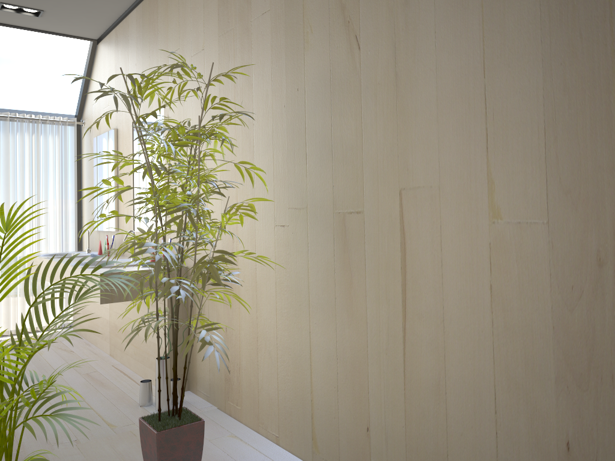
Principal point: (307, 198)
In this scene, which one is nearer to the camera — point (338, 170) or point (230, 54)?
point (338, 170)

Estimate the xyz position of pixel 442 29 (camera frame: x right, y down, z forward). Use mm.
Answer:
(442, -553, 1733)

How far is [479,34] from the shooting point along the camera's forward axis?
162 centimetres

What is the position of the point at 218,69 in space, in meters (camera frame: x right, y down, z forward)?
(-0.50, -0.73, 3.01)

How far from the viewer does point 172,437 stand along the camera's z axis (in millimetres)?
2056

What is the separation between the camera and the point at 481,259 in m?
1.61

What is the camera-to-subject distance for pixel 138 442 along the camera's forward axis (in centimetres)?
258

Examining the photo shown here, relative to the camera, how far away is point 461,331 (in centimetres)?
167

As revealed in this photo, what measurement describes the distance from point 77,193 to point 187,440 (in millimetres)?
3940

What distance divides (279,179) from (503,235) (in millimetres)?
1200

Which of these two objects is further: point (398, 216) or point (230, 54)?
point (230, 54)

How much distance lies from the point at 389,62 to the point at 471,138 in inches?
18.5

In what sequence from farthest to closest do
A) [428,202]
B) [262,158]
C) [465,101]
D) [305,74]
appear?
[262,158]
[305,74]
[428,202]
[465,101]

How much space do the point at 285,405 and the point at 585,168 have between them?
1.72m

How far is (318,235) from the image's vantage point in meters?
2.26

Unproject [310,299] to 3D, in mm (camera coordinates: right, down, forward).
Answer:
(14, 440, 2308)

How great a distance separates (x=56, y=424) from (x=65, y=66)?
13720 mm

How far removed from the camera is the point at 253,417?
8.83 ft

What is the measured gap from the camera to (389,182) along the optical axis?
6.32 feet

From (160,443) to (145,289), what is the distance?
60 cm

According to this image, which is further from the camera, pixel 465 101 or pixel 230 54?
pixel 230 54

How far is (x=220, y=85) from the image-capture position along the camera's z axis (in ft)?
9.82

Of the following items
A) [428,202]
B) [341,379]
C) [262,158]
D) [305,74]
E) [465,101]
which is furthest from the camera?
[262,158]
